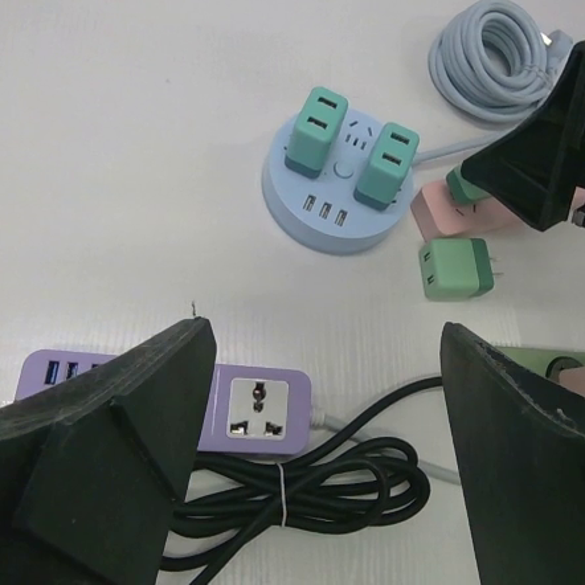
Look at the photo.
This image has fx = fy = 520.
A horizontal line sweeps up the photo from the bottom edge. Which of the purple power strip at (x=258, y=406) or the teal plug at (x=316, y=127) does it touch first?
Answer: The purple power strip.
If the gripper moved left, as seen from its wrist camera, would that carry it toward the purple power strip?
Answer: Yes.
